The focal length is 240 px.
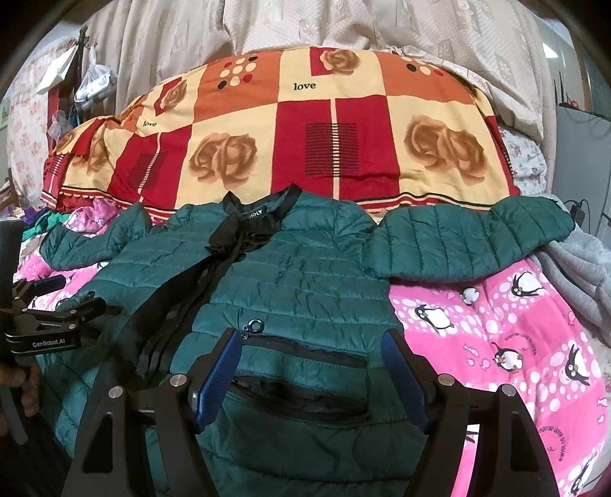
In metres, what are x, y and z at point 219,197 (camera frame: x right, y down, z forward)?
(-0.210, -0.170, 0.514)

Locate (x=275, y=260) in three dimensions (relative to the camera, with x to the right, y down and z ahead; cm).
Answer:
(-4.4, -1.2, 32.3)

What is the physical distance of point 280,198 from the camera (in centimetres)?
47.0

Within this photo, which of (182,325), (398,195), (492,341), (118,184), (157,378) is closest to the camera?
(157,378)

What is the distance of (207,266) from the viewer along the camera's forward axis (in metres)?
0.285

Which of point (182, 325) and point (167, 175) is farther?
point (167, 175)

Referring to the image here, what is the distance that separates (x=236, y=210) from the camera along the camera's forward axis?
0.468 m

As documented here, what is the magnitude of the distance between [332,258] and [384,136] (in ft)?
1.054

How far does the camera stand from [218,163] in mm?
511

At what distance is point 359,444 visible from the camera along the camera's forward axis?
0.396ft

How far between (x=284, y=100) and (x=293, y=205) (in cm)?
29.6

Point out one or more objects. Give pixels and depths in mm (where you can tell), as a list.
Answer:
- pink penguin-print blanket (496,335): 228 mm
- grey garment (577,268)

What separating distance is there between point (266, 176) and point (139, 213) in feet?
0.980

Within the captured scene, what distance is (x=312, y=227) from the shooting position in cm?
44.0

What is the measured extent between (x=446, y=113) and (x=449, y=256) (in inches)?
15.07

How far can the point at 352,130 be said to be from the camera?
1.493 feet

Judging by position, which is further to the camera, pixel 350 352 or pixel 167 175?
pixel 167 175

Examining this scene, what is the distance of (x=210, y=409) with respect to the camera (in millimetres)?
67
